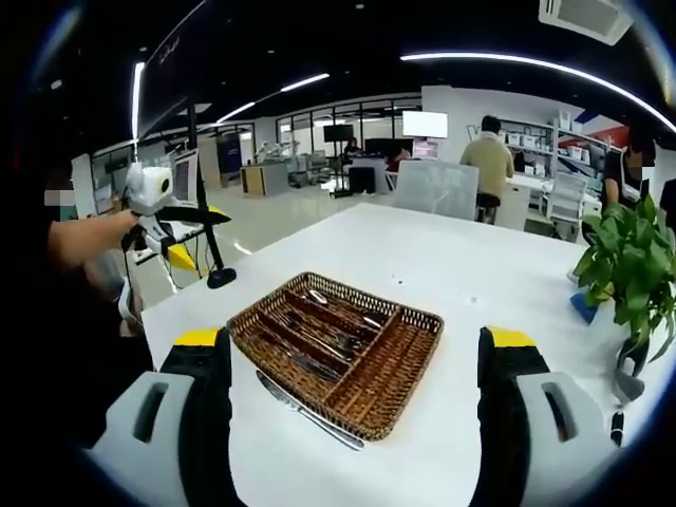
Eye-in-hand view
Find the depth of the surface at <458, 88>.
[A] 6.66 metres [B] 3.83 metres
B

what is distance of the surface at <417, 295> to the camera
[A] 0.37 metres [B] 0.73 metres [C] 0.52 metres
C

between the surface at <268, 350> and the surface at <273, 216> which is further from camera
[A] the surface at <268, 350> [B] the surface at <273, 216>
B

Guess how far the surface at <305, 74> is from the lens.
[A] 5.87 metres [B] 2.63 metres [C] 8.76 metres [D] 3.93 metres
D

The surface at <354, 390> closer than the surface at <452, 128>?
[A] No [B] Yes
B

